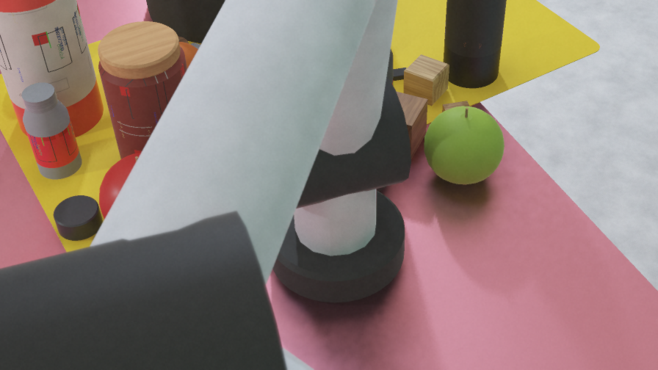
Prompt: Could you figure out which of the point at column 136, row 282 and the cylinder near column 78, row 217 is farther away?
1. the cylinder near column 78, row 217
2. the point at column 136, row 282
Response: 1

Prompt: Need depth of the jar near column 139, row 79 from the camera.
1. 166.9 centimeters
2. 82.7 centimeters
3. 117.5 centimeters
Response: 2

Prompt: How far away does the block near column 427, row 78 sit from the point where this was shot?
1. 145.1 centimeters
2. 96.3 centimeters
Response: 2

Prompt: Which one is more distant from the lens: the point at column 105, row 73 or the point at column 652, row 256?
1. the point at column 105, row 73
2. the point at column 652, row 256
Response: 2

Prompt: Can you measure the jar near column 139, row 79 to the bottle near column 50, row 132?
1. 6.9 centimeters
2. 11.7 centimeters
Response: 2

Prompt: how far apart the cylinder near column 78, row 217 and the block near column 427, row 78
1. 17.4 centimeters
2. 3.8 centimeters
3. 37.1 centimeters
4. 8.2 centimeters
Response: 3

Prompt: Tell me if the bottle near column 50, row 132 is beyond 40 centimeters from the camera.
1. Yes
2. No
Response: 1

